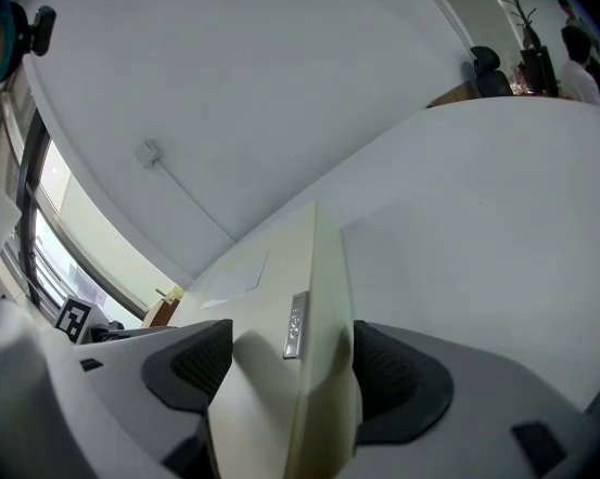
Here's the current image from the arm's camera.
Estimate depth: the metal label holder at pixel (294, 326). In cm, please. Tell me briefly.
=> 7.9cm or so.
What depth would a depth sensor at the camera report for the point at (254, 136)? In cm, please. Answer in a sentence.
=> I'd estimate 48.6cm.
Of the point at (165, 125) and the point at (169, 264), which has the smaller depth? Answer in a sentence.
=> It's the point at (165, 125).
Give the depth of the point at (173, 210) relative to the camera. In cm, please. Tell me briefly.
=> Depth: 52.9cm.
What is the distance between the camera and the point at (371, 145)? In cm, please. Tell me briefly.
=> 43.1cm, roughly.
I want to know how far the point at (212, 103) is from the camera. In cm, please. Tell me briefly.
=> Around 40.9cm.
